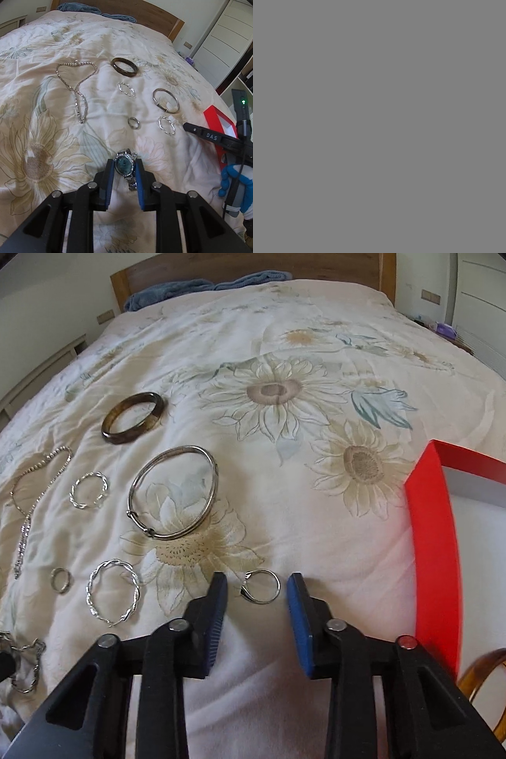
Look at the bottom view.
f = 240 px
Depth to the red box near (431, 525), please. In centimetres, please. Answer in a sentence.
The camera is separated from the red box near (431, 525) by 8.7 centimetres.
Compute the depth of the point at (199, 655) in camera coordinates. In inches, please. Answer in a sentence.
From where the picture was taken, the point at (199, 655) is about 2.5 inches away.
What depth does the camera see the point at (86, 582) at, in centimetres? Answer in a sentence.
The point at (86, 582) has a depth from the camera of 12.7 centimetres.
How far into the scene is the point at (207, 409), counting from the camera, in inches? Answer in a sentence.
The z-distance from the camera to the point at (207, 409) is 7.5 inches.
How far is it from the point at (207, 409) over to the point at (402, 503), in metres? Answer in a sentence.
Measured point to point, the point at (207, 409) and the point at (402, 503) are 0.165 metres apart.
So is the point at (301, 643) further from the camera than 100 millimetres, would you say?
No
